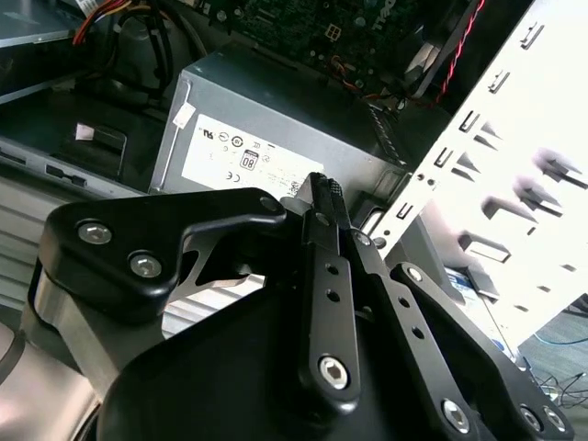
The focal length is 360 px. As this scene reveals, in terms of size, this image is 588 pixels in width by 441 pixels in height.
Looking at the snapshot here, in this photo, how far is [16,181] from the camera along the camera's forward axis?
215mm

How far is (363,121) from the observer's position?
273 mm

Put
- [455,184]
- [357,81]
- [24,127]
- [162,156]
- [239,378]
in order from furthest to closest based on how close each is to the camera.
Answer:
1. [455,184]
2. [357,81]
3. [24,127]
4. [162,156]
5. [239,378]

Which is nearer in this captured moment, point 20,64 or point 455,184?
point 20,64

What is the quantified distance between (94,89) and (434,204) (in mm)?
362

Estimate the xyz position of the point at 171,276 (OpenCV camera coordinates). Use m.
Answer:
(-0.025, 0.012, 0.075)

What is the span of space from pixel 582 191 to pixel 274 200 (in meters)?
0.419

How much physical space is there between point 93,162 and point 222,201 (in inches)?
6.02

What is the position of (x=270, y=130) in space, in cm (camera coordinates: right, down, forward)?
(-1.3, -5.0, 20.7)

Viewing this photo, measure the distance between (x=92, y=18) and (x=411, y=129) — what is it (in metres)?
0.246

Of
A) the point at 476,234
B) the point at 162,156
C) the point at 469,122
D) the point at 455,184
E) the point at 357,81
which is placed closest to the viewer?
the point at 469,122

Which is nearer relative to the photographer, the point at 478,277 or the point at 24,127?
the point at 24,127

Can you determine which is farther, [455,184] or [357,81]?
[455,184]

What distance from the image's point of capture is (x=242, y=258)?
0.113 meters

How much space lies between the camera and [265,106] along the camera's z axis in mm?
200

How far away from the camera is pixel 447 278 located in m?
0.312

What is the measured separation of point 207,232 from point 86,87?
31.4 centimetres

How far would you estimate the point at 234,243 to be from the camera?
4.27 inches

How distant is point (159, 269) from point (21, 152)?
0.631 feet

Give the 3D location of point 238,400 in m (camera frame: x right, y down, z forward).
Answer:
(-0.009, 0.030, 0.060)

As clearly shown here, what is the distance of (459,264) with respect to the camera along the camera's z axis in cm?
44.0

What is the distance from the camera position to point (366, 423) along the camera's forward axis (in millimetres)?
65

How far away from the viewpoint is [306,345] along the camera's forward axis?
66 millimetres
